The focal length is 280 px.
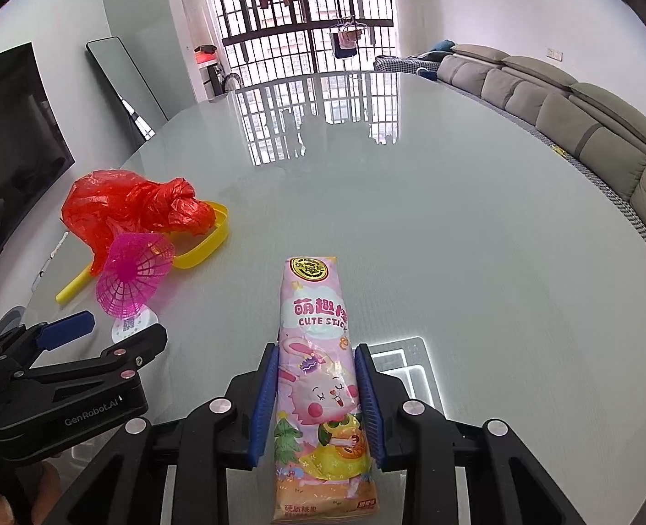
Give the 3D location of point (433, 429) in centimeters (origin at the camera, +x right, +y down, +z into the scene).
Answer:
(3.1, 4.5, 6.4)

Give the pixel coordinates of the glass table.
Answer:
(452,215)

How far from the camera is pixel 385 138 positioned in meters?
0.349

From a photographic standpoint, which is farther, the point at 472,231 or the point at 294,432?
the point at 472,231

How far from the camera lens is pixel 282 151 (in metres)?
0.348

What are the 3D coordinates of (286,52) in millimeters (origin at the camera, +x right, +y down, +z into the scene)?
(-458, -2808, 2955)

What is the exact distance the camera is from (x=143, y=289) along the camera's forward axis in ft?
0.552

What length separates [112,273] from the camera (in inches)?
6.04

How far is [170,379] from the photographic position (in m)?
0.144

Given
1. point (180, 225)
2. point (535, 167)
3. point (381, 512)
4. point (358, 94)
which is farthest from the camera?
point (358, 94)

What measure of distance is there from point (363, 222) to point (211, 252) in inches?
4.90

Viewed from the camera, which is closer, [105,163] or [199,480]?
[199,480]

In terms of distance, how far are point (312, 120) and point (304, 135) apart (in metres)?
0.075

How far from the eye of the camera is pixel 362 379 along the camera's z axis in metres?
0.096

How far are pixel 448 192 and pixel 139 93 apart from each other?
223.3 cm

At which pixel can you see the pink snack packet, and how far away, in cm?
[317, 366], 10.2 cm

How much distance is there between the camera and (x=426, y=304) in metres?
0.164

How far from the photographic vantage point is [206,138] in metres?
0.463

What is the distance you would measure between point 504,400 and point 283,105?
24.74 inches
